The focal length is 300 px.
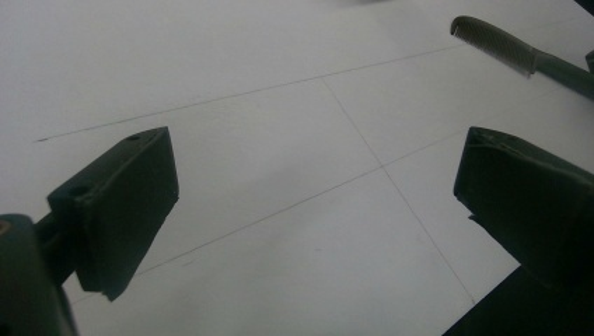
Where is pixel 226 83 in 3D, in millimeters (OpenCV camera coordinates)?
(-52, -63, 225)

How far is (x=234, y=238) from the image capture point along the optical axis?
0.563ft

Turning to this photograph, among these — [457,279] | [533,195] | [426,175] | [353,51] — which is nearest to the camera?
[533,195]

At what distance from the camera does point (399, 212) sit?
0.212m

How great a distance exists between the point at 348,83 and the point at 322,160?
87 millimetres

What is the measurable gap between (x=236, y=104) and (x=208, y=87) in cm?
2.4

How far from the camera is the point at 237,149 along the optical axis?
0.659 ft

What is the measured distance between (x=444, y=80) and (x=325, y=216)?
20.8cm

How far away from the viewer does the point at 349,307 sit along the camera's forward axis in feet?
0.559

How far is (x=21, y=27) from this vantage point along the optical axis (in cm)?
19.9

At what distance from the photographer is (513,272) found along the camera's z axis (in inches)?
8.41

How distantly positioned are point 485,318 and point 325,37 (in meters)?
0.256

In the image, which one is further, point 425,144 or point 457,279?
point 425,144

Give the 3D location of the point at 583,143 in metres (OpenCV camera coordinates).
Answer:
(0.302, -0.025, 0.316)

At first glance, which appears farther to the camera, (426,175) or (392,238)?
(426,175)

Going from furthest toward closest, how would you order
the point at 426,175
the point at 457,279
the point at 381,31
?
the point at 381,31, the point at 426,175, the point at 457,279

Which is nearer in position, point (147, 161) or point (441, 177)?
point (147, 161)

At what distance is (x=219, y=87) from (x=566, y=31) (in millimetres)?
521

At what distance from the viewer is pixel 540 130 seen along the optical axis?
30.6 centimetres

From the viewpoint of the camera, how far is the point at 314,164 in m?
0.212

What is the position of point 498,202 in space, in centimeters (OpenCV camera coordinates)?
(5.1, 0.9, 7.6)

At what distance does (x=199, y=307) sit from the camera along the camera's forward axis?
0.150 metres

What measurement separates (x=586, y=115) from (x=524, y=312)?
0.280 m
